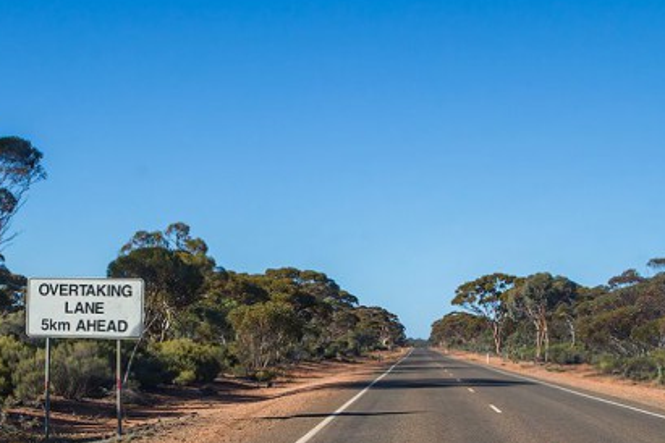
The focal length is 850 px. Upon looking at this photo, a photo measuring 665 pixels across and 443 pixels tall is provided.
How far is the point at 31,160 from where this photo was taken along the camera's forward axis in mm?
40957

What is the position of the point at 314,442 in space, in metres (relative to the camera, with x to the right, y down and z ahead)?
(-0.32, 3.97, 15.55)

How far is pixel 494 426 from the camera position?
18.1 m

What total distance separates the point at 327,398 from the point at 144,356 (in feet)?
25.4

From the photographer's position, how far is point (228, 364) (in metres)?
50.4

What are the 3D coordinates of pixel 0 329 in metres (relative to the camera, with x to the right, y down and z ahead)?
(-12.22, 3.96, 31.76)

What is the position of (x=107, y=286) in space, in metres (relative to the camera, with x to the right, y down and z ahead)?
(-4.85, 1.41, 18.55)

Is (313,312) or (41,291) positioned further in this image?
(313,312)

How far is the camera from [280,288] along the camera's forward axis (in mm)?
68760

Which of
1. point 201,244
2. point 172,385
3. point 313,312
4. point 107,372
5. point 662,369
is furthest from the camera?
point 313,312

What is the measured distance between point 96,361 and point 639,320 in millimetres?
45660

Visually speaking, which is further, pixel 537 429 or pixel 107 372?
pixel 107 372

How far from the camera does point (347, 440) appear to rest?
1570 cm

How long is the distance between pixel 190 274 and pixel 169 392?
5.17m

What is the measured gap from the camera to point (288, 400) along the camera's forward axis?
29950 millimetres

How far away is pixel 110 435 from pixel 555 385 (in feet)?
77.7

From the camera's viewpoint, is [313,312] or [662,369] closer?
[662,369]

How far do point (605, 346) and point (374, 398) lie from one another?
50.0 m

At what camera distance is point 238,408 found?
27.8 meters

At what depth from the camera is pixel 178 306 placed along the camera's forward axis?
124ft

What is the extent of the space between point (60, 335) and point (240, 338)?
3511cm

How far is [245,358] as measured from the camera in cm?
5579

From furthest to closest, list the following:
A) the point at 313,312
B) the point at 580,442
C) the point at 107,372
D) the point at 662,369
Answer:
1. the point at 313,312
2. the point at 662,369
3. the point at 107,372
4. the point at 580,442
